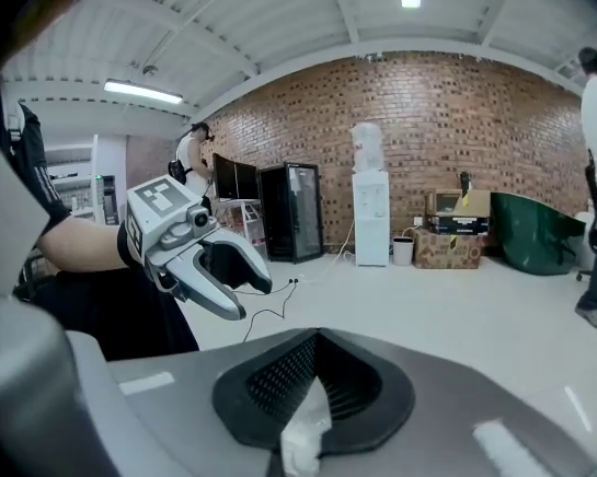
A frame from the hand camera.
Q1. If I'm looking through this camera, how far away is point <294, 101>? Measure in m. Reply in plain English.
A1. 1.82 m from the camera.

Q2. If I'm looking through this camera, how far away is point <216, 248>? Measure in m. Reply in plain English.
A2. 0.21 m from the camera.

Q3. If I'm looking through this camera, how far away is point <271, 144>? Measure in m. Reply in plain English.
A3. 2.09 m from the camera.

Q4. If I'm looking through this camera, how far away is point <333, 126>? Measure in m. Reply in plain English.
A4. 1.69 m from the camera.

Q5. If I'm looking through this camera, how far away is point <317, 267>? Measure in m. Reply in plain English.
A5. 1.60 m from the camera.

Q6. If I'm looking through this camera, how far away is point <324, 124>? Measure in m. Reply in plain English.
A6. 1.73 m from the camera.

